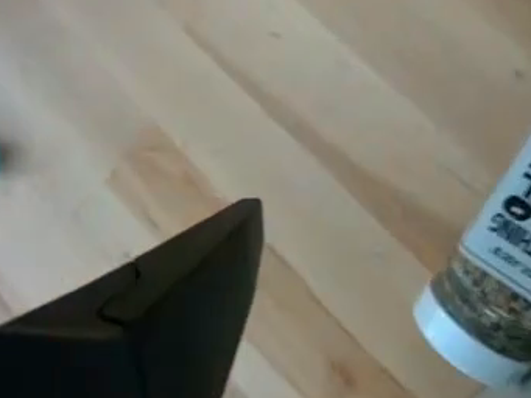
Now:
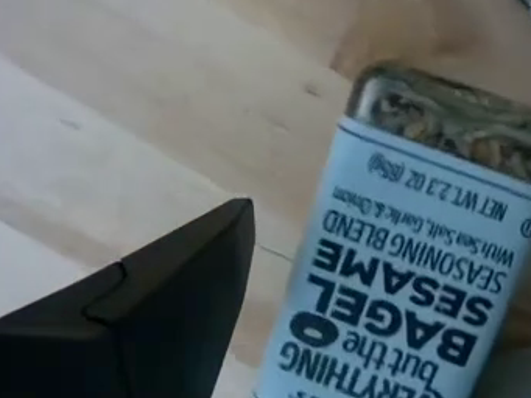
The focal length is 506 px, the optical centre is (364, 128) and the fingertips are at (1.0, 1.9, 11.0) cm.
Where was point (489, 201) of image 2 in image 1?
out of view
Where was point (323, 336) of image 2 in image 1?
[522, 213]
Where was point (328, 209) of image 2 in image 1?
out of view
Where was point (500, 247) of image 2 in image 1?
out of view
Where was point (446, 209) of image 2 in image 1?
out of view
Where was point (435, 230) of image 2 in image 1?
out of view
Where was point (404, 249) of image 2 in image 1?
out of view
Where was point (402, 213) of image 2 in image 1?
out of view
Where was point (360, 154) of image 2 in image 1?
out of view
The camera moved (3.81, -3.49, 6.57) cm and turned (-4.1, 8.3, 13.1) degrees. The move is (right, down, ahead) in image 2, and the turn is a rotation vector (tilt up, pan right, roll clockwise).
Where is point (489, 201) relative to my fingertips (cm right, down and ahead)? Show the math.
Same point in image 1: out of view, so can't triangulate
Depth ≈ 9.0 cm
Right of the camera = (x − centre x) × depth / focal length = (489 − 364) × 9.0 / 506 = 2.2 cm
Down from the camera = (y − centre y) × depth / focal length = (201 − 128) × 9.0 / 506 = 1.3 cm
Offset = (right, down, depth) − fingertips = (2.2, 1.3, 9.0) − (1.0, 1.9, 11.0) = (1.2, -0.6, -2.0) cm
Is that point where the fingertips would close? maybe
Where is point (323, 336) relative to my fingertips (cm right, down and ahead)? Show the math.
Same point in image 1: (522, 213)
Lens distortion: small
Corrected for the turn = (522, 213) rotated by (4.1, -8.3, -13.1) degrees = (455, 146)
Disparity in y = 146 − 336 = -190 px
Pixels from centre = 146 − 128 = 18 px
Depth = (focal length × move down − pixels from centre × move ahead) / disparity = (506 × (-3.49) − 18 × 6.57) / (-190) = (-1765.94 − 118.26) / (-190) = -1884.2 / (-190) = 9.9 cm
Right of the camera = (x − centre x) × depth / focal length = (323 − 364) × 9.9 / 506 = -0.8 cm
Down from the camera = (y − centre y) × depth / focal length = (336 − 128) × 9.9 / 506 = 4.1 cm
Offset = (right, down, depth) − fingertips = (-0.8, 4.1, 9.9) − (1.0, 1.9, 11.0) = (-1.8, 2.2, -1.1) cm
Is that point where the fingertips would close? maybe
